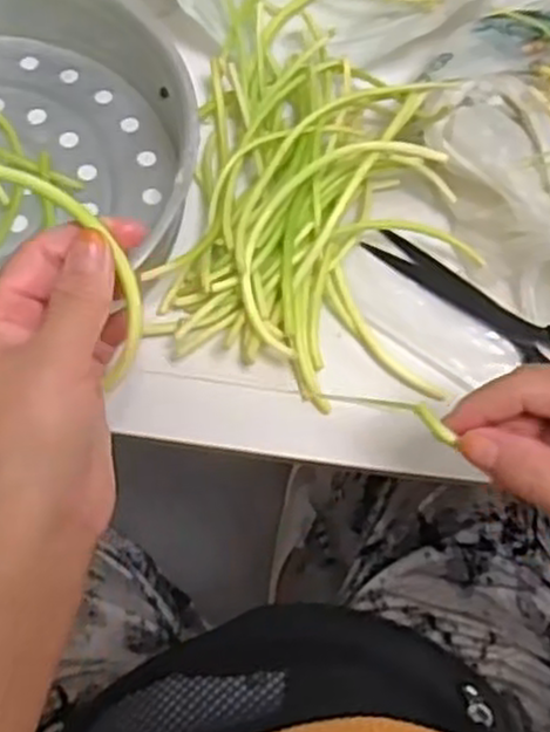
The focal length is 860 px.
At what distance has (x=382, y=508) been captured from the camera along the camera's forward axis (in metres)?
0.700

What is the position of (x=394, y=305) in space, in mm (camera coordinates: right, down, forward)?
(67, -34, 480)

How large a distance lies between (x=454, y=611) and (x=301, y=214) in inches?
11.24

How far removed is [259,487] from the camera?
1155 mm

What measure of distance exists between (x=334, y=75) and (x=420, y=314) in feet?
0.533

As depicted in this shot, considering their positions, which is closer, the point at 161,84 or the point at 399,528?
the point at 161,84

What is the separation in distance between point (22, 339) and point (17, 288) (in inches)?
0.95

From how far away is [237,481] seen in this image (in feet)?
3.823

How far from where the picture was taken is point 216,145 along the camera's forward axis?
50.9 centimetres

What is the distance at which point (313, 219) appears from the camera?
461 millimetres

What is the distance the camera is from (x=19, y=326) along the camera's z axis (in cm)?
31.4

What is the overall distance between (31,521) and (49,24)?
1.176ft

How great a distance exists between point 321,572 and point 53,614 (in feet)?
1.957

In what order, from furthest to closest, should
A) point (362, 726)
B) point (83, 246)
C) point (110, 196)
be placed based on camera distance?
point (110, 196) > point (362, 726) > point (83, 246)

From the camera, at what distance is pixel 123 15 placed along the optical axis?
0.463m

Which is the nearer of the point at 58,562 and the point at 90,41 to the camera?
the point at 58,562

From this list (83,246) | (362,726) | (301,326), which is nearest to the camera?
(83,246)

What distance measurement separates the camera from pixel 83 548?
0.309m

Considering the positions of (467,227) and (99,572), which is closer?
(467,227)

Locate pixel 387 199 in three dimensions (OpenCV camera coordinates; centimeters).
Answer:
(6.8, -10.0, 51.1)

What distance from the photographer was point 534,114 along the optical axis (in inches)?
19.26

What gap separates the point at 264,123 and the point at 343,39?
0.310ft

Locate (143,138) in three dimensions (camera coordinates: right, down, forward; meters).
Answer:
(-0.080, -0.138, 0.513)
